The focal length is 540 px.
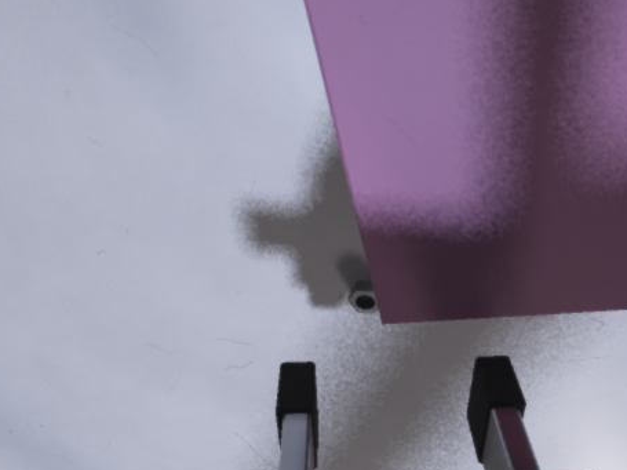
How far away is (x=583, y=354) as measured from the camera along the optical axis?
177 millimetres

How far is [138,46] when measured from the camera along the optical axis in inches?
5.46

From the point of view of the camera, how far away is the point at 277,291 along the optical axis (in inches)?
7.19

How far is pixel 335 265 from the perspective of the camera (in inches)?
6.75

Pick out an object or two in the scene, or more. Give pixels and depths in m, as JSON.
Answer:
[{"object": "nut", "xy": [363, 302], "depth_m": 0.176}, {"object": "box", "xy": [511, 57], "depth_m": 0.086}]

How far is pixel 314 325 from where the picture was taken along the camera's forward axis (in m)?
0.190

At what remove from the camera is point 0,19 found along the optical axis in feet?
0.463

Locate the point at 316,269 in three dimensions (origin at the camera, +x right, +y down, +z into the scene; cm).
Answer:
(0.1, 1.1, 17.4)

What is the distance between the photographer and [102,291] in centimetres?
19.7

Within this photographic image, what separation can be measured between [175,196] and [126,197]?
0.053 feet

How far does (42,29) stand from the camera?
0.141m

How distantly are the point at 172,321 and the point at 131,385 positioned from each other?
0.047 metres

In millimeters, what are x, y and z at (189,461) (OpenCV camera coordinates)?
(-56, 104, 258)
